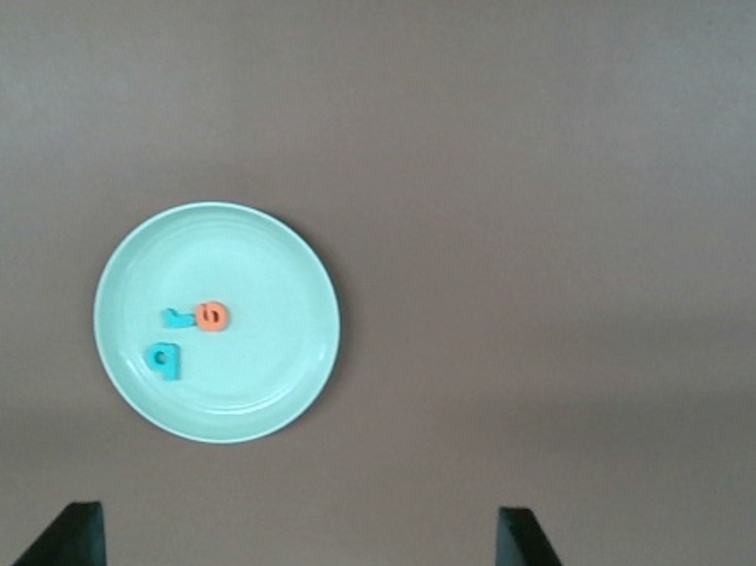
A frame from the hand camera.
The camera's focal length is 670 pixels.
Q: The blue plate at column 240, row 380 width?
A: About 19.8 centimeters
